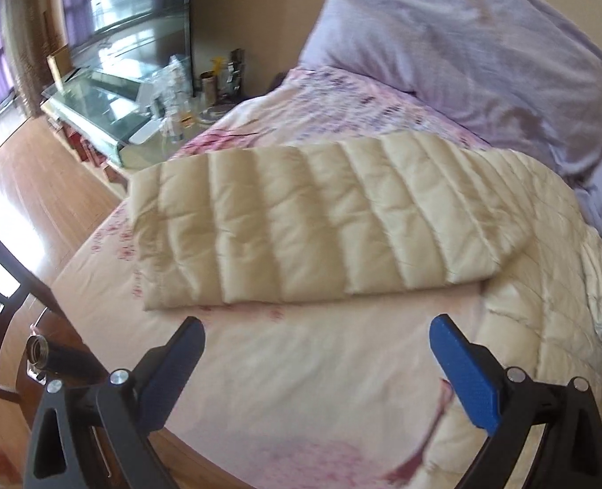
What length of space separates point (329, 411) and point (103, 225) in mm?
247

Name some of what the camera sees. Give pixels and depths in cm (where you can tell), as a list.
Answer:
- bed (320, 380): 16.9 cm
- glass-topped cabinet (98, 101)
- wooden floor (32, 167)

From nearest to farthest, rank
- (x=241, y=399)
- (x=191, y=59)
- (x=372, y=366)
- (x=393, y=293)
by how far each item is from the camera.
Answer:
(x=241, y=399), (x=372, y=366), (x=393, y=293), (x=191, y=59)

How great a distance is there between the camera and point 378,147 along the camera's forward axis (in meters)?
0.266

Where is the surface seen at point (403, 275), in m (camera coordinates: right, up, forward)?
(0.080, -0.024, 0.202)

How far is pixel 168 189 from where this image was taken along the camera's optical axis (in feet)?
0.675

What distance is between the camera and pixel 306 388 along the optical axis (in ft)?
0.542

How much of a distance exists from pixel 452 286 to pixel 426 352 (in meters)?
0.067

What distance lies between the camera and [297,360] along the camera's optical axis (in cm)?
17.4

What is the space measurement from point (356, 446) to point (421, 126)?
393 mm

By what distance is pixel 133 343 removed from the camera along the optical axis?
164mm

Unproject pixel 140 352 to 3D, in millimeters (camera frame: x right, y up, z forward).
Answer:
(-118, -78, 162)

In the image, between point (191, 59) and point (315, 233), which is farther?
point (191, 59)

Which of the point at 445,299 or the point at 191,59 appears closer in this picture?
the point at 445,299

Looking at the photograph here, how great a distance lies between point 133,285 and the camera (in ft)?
0.605

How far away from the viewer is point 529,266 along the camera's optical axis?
20.9cm

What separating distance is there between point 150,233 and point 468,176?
0.310 m

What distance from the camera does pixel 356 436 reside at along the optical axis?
0.149m
